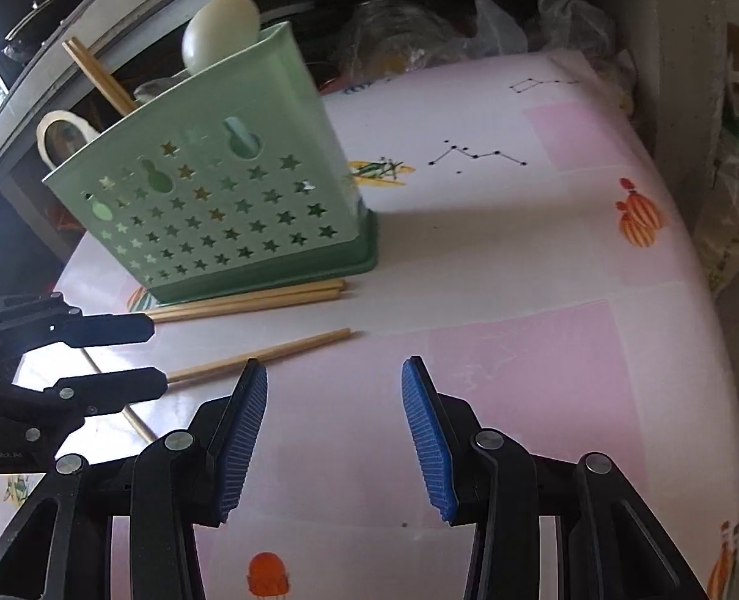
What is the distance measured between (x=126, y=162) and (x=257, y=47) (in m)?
0.103

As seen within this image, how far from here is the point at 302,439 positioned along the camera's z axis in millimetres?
170

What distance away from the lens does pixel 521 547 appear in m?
0.051

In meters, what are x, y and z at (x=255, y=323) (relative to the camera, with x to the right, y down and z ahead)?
(-0.071, 0.015, 0.228)

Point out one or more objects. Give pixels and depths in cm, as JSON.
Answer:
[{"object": "pink tablecloth", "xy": [540, 365], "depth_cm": 15.6}]

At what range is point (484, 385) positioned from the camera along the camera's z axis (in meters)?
0.160

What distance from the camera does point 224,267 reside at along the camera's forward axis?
0.759ft

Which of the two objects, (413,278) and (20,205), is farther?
(20,205)

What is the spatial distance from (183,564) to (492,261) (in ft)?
0.638

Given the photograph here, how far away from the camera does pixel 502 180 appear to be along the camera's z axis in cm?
23.5

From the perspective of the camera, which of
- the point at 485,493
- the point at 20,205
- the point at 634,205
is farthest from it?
the point at 20,205

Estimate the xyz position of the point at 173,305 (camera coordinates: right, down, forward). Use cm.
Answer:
(-14.9, 0.6, 26.0)

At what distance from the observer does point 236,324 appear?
0.233 metres

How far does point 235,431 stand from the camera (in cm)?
8.3

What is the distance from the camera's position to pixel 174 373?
21.7 cm

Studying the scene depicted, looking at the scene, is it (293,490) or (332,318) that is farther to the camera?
(332,318)

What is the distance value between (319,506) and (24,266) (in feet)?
5.020

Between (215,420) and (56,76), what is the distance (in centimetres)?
61.7
